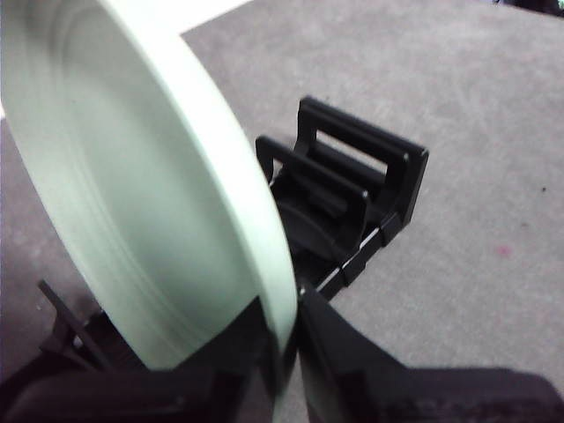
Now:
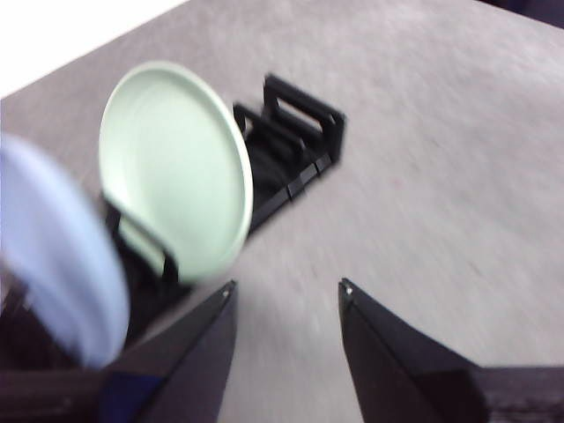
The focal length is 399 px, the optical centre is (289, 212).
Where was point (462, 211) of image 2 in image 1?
out of view
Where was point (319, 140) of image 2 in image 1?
[381, 188]
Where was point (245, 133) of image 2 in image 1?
[272, 178]
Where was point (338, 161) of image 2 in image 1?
[410, 218]
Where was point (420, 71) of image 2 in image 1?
[499, 96]
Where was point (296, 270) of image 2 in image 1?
hidden
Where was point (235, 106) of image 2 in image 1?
[260, 141]
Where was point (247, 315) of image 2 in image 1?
out of view
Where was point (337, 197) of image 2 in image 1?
[414, 274]
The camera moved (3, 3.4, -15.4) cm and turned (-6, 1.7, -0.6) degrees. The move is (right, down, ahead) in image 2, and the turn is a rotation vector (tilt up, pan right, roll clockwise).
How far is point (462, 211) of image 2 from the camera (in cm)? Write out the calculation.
In image 1: out of view, so can't triangulate
Depth by eye: about 45.4 cm
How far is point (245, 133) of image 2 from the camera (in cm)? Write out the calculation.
In image 1: (272, 178)
Lens distortion: small
With the camera's turn undone = (272, 178) rotated by (6, -1.7, 0.6) degrees = (260, 135)
Parallax in x = 260 - 245 = 15 px
Pixels from centre = 260 - 289 = -29 px
Depth = (focal length * move right - pixels from centre * move ahead) / parallax = (399 * 3 - (-29) * (-15.4)) / 15 = (1197 - 446.6) / 15 = 750.4 / 15 = 50.0 cm
